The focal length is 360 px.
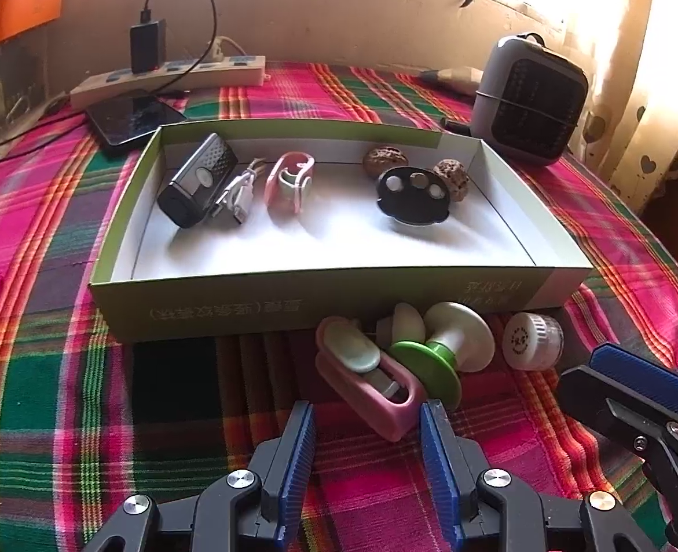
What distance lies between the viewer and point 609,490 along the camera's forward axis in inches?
4.27

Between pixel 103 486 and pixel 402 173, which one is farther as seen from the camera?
pixel 402 173

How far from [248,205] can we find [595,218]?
33.0 centimetres

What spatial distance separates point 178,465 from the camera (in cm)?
10.4

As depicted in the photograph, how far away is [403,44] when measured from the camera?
1.727 ft

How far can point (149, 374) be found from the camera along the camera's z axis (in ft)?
0.414

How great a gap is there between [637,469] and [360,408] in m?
0.157

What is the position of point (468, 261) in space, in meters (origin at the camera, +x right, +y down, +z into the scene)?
(0.076, -0.009, 0.201)

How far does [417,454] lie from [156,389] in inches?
4.12

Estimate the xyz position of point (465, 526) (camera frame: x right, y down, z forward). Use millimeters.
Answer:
(26, 52, 58)

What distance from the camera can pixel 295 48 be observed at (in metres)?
0.500

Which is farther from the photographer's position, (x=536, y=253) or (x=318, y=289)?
(x=536, y=253)

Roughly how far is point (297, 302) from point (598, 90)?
57.0cm

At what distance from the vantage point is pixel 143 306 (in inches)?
4.62

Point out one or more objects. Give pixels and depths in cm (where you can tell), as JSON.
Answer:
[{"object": "plaid cloth", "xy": [48, 418]}, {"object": "pink clip", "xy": [362, 387], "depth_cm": 11.6}, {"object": "small heater", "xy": [530, 98], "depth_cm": 28.8}, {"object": "open box", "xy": [308, 302], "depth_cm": 13.7}, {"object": "green-and-white spool", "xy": [442, 351], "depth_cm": 12.4}, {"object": "black gadget", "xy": [199, 180], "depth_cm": 18.1}]

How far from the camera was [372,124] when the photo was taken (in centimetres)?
23.7

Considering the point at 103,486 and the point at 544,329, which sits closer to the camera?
the point at 103,486

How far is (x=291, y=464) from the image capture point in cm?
8.2
